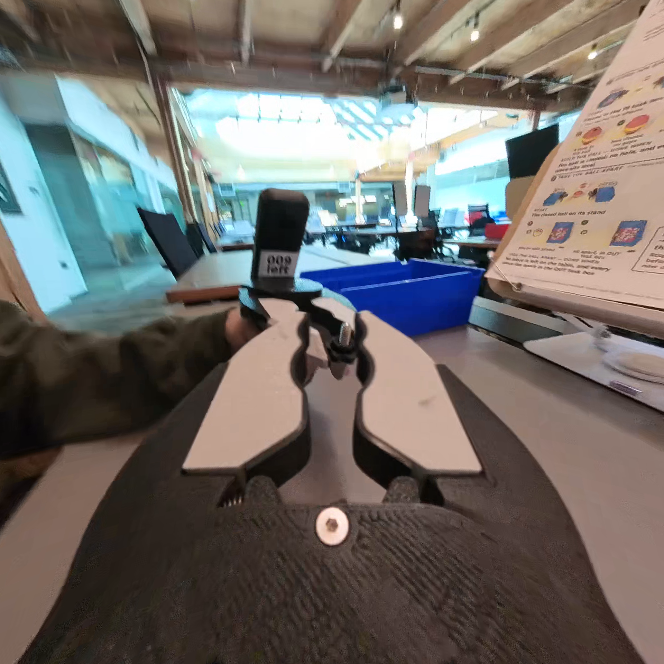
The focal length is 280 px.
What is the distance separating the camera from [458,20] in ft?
12.694

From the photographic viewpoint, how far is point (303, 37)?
4.090 m

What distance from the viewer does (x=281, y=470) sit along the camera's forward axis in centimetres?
7.1

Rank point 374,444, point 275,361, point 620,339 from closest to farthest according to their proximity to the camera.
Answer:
1. point 374,444
2. point 275,361
3. point 620,339

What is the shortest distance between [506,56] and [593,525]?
287.11 inches

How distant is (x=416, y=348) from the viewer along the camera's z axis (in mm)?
101

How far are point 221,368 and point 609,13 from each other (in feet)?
23.275

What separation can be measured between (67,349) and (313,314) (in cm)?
25.5

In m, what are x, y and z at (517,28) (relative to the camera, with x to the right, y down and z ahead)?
(2.617, -4.276, 3.930)

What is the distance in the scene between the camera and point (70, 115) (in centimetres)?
390.0

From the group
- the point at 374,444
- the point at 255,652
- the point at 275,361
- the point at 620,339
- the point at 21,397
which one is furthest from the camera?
the point at 620,339

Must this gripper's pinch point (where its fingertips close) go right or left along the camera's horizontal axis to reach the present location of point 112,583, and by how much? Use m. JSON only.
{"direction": "left", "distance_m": 0.036}

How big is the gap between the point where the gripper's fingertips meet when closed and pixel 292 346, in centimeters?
4.7

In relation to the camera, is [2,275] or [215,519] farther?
[2,275]

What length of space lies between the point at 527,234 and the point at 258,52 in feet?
18.392

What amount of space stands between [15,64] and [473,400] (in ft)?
20.082

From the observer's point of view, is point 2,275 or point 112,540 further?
point 2,275

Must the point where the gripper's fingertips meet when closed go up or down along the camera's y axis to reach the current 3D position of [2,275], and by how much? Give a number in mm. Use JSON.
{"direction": "up", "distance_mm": 124}

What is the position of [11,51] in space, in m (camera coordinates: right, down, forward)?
(-3.861, -3.377, 3.357)

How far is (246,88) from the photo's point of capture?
4.365 m

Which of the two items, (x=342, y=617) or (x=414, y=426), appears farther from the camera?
(x=414, y=426)

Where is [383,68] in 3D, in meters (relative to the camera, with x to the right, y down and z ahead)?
(0.860, -4.434, 4.696)

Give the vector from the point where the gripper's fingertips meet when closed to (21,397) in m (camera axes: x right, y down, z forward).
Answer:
(-0.290, 0.069, 0.115)

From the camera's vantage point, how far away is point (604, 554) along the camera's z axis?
0.548 feet

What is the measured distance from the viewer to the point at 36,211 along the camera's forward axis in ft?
12.442

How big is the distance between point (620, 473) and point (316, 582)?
295mm

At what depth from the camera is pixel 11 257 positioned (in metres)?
0.684
